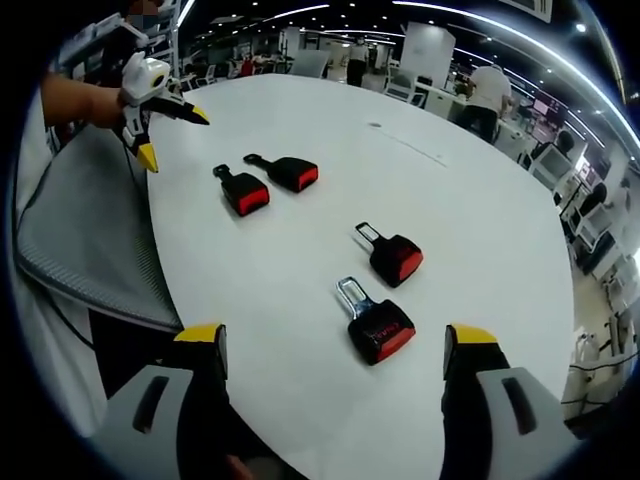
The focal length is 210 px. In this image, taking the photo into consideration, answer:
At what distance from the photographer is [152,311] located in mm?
162

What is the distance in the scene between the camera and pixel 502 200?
44.9 cm

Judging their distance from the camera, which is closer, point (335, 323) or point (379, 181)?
point (335, 323)

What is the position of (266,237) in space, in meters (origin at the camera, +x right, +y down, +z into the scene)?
(-0.075, -0.002, 0.264)

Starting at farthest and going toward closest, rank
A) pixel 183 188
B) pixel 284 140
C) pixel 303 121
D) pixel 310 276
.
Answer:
1. pixel 303 121
2. pixel 284 140
3. pixel 183 188
4. pixel 310 276

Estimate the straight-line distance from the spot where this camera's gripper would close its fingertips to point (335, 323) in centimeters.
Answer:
7.8

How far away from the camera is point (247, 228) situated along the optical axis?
27.0 centimetres

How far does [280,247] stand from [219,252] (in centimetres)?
7.8

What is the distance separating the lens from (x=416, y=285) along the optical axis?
23.9cm

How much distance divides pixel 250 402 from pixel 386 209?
1.040 feet

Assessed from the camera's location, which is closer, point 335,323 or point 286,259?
point 335,323

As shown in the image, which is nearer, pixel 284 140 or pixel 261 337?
pixel 261 337

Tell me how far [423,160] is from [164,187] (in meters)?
0.615

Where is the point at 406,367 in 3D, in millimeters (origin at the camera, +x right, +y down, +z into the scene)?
(80, 128, 172)

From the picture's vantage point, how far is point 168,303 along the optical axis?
185mm

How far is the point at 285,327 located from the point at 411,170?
1.391 ft

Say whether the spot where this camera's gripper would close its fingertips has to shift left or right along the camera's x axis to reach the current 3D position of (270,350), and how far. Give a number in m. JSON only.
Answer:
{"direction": "left", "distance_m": 0.055}

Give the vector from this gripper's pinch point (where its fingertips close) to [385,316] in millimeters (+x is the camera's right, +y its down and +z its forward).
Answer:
(51, 9, 55)

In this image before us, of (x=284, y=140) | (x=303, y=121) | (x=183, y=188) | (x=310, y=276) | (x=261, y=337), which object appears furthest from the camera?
(x=303, y=121)

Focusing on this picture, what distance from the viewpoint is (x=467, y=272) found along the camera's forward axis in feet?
0.854

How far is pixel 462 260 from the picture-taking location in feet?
0.902

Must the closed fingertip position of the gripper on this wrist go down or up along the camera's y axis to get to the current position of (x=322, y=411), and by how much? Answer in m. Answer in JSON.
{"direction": "down", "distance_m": 0.088}

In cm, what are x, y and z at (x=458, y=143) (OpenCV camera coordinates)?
(53.5, -38.6, 66.8)

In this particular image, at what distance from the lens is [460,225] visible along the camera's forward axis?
0.331m

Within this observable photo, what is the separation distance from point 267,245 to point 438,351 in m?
0.237

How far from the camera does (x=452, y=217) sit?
34.3 centimetres

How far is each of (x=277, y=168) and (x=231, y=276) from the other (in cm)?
18.7
